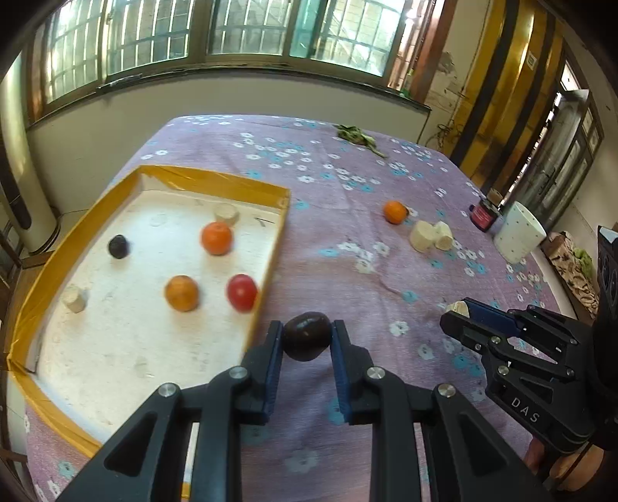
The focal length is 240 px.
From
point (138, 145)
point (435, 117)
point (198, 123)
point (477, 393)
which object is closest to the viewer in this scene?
point (477, 393)

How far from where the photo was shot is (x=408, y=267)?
0.285m

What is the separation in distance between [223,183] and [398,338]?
0.275 m

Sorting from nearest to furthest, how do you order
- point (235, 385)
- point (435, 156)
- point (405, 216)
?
point (235, 385), point (405, 216), point (435, 156)

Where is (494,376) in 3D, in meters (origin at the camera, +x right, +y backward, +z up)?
(0.101, -0.086, -0.059)

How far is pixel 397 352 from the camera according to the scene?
20.9 centimetres

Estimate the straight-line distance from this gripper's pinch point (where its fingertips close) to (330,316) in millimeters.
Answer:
98

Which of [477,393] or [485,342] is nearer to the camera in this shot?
[485,342]

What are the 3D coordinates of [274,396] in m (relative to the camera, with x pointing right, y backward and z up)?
(-0.011, -0.078, -0.048)

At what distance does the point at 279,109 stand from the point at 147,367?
1.291 m

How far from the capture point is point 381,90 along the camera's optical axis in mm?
1019

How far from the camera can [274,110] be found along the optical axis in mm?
1061

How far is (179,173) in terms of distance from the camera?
271mm

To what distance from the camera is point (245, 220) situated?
284mm

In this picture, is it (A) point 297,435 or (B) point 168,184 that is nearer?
(A) point 297,435

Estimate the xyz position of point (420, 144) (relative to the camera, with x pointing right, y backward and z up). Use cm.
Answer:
(77.8, -131.5, 82.2)

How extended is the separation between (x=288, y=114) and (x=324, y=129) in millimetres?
710

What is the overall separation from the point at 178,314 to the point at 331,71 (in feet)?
4.620

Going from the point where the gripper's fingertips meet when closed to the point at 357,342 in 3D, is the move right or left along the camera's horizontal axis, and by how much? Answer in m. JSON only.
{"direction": "right", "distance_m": 0.049}

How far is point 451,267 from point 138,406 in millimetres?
404

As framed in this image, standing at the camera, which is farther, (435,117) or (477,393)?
(435,117)

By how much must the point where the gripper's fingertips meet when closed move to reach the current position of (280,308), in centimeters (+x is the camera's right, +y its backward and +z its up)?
(-2.4, -9.0, -0.5)

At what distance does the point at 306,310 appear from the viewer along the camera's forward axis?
8.82 inches

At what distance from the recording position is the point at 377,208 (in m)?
0.357

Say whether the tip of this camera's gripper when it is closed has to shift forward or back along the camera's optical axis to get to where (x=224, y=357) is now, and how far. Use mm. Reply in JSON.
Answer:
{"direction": "forward", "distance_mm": 48}

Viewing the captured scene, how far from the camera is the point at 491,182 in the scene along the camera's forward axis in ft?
3.759

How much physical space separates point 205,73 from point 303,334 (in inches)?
52.00
